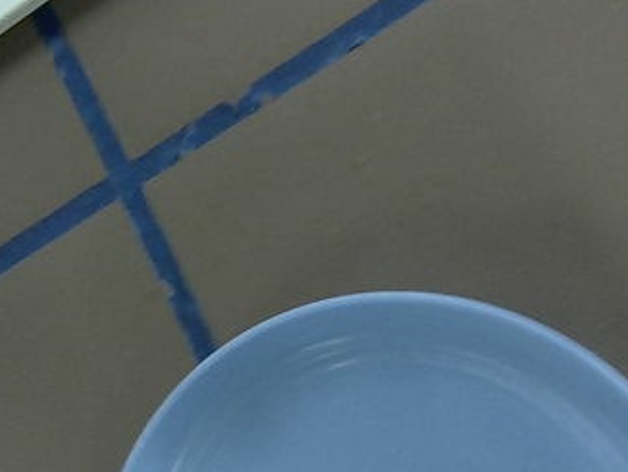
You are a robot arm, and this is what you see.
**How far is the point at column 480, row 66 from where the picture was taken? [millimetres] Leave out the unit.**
299

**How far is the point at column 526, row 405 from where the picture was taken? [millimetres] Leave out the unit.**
277

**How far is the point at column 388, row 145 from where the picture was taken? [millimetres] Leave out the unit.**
305

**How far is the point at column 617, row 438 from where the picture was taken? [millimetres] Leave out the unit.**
265

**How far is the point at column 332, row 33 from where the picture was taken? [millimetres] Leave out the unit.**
314

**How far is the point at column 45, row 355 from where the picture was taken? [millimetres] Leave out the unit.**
336

